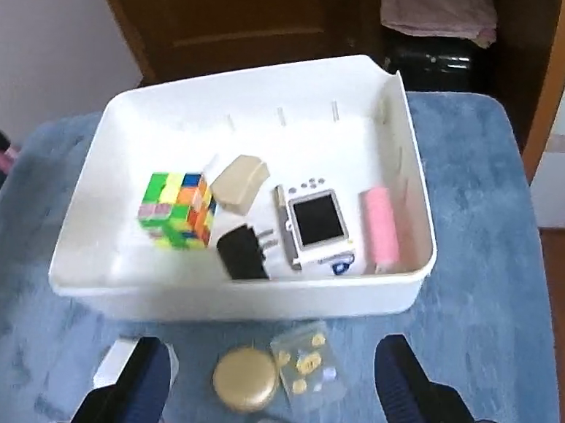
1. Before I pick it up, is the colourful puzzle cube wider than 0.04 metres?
yes
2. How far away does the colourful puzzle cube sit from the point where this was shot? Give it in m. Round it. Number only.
0.40
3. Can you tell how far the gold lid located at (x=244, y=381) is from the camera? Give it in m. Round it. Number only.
0.34
